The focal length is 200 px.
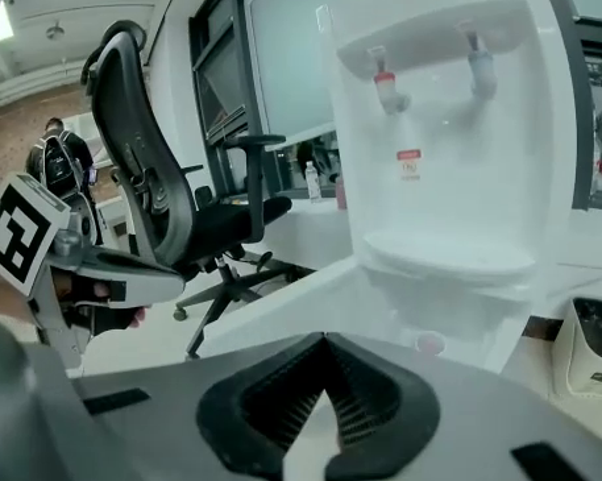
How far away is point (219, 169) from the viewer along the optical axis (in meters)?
1.964

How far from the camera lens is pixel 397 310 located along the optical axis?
413mm

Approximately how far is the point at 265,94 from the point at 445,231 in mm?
1428

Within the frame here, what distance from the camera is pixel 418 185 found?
23.0 cm

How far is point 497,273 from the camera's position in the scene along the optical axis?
15.4cm

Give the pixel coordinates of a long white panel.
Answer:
(303, 307)

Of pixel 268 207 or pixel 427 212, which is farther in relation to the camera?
pixel 268 207

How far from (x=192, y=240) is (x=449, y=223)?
0.571 meters

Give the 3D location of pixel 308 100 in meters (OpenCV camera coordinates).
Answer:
(0.025, -0.789, 0.982)

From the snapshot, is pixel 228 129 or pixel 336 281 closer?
pixel 336 281

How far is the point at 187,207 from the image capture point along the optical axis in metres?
0.479

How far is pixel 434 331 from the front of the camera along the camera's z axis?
1.251ft

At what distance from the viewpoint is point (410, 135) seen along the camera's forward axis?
0.212 metres

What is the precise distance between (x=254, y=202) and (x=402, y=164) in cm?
46.8

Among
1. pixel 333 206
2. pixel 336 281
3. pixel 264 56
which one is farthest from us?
pixel 264 56

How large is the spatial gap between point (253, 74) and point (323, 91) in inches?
23.87

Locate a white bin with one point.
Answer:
(592, 349)

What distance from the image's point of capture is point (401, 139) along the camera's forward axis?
22.3 centimetres

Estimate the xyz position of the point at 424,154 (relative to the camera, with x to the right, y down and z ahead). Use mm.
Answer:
(155, -109, 209)
